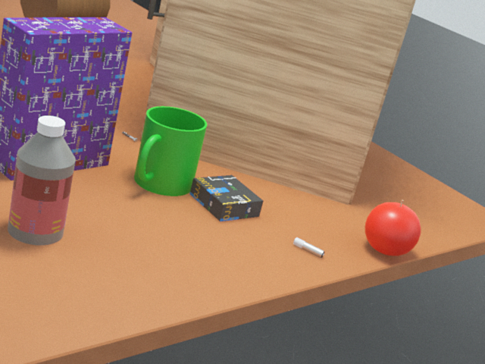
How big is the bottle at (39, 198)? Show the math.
Real size ~ 15.4 cm
Edge pixels: (32, 244), (52, 117)
Size in pixels = sqrt((52 - 32)**2 + (244 - 117)**2) = 129 px
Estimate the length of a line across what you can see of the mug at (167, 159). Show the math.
Real size ~ 13.3 cm
Edge pixels: (161, 194), (178, 108)
Size in pixels = sqrt((178 - 161)**2 + (194 - 108)**2) = 88 px
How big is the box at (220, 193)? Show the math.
Real size ~ 9.2 cm
Edge pixels: (201, 177), (249, 217)
Size in pixels = sqrt((249 - 201)**2 + (217 - 177)**2) = 62 px
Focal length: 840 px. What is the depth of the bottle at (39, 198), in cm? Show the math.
Depth = focal length * real size / size in pixels = 840 * 15.4 / 129 = 100.3 cm
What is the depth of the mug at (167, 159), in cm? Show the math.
Depth = focal length * real size / size in pixels = 840 * 13.3 / 88 = 127.0 cm
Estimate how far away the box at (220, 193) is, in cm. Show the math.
Depth = focal length * real size / size in pixels = 840 * 9.2 / 62 = 124.6 cm
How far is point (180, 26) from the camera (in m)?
1.267
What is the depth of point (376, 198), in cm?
136.7
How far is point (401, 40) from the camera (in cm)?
121.1
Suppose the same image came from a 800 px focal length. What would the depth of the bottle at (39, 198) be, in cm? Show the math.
Depth = focal length * real size / size in pixels = 800 * 15.4 / 129 = 95.5 cm
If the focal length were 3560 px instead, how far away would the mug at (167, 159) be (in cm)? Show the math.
Depth = focal length * real size / size in pixels = 3560 * 13.3 / 88 = 538.0 cm
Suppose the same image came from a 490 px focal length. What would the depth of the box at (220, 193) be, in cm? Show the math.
Depth = focal length * real size / size in pixels = 490 * 9.2 / 62 = 72.7 cm
